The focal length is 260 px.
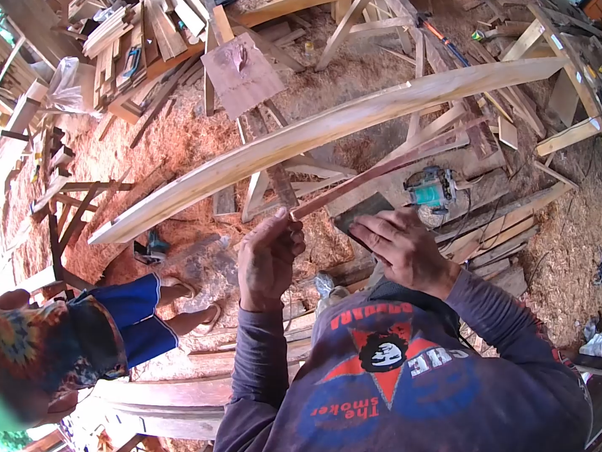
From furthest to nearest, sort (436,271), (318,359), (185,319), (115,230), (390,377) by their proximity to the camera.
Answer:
(185,319) > (115,230) > (318,359) > (436,271) > (390,377)

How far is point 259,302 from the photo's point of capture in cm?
33.3

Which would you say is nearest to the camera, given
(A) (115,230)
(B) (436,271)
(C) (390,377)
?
(C) (390,377)

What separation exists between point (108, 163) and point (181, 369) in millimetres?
1775

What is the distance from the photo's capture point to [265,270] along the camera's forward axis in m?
0.337

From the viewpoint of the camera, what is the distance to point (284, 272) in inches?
14.23

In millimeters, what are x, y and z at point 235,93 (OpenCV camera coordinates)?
(-221, -428, 749)

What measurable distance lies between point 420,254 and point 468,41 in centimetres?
237.3

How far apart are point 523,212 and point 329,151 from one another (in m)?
1.487

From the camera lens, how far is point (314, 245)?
1.505 meters

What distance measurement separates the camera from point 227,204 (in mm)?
1515

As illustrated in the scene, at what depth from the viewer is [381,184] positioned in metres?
1.387

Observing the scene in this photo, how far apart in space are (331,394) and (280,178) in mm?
606

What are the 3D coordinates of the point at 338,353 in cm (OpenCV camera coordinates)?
(5.6, 20.1, 37.1)

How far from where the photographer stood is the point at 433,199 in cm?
129.2

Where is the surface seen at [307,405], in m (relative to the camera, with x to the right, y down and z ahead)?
(0.003, 0.224, 0.268)

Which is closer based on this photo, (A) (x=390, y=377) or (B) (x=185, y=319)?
(A) (x=390, y=377)

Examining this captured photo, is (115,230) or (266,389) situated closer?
(266,389)

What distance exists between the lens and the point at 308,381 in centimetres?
33.0

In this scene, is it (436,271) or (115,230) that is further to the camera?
(115,230)

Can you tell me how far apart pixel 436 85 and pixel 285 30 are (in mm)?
1528

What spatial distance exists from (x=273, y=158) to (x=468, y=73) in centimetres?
61.0

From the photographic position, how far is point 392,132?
58.16 inches
